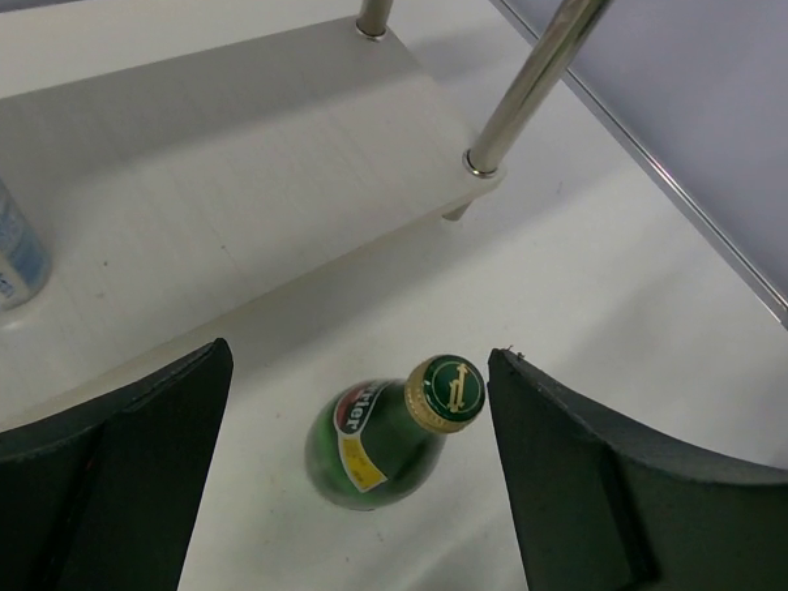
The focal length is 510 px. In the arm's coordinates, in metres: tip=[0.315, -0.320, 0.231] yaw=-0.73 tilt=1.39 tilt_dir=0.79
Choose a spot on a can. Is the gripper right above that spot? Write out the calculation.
Can: pixel (7, 264)
Going straight down, the gripper lands at: (278, 476)
Error right in the image ≈ -0.147 m
Error up in the image ≈ 0.070 m
Image right, in the arm's axes = (cos(yaw), sin(yaw)) = (cos(-0.73), sin(-0.73)) = (0.745, -0.667)
Image up, in the arm's axes = (-sin(yaw), cos(yaw)) = (0.667, 0.745)
Move = error right · image right + error up · image up = -0.147 · (0.745, -0.667) + 0.070 · (0.667, 0.745) = (-0.063, 0.150) m
Goal = tip + move = (0.315, -0.320) + (-0.063, 0.150) = (0.252, -0.170) m
Length of the move = √((-0.063)² + 0.150²) = 0.163 m
Lined up (within 0.02 m)? 0.163 ≥ 0.02, so no
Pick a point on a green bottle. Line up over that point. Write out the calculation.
Green bottle: pixel (375, 442)
Going straight down, the gripper lands at: (278, 476)
Error right in the image ≈ 0.028 m
Error up in the image ≈ -0.004 m
Image right, in the arm's axes = (cos(yaw), sin(yaw)) = (cos(-0.73), sin(-0.73)) = (0.745, -0.667)
Image up, in the arm's axes = (-sin(yaw), cos(yaw)) = (0.667, 0.745)
Move = error right · image right + error up · image up = 0.028 · (0.745, -0.667) + (-0.004) · (0.667, 0.745) = (0.018, -0.022) m
Goal = tip + move = (0.315, -0.320) + (0.018, -0.022) = (0.333, -0.342) m
Length of the move = √(0.018² + (-0.022)²) = 0.028 m
Lined up before the move (within 0.02 m)? 0.028 ≥ 0.02, so no
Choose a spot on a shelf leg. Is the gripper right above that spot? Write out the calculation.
Shelf leg: pixel (586, 0)
Going straight down, the gripper lands at: (278, 476)
Error right in the image ≈ 0.122 m
Error up in the image ≈ 0.226 m
Image right, in the arm's axes = (cos(yaw), sin(yaw)) = (cos(-0.73), sin(-0.73)) = (0.745, -0.667)
Image up, in the arm's axes = (-sin(yaw), cos(yaw)) = (0.667, 0.745)
Move = error right · image right + error up · image up = 0.122 · (0.745, -0.667) + 0.226 · (0.667, 0.745) = (0.242, 0.087) m
Goal = tip + move = (0.315, -0.320) + (0.242, 0.087) = (0.557, -0.233) m
Length of the move = √(0.242² + 0.087²) = 0.257 m
Lined up (within 0.02 m)? 0.257 ≥ 0.02, so no
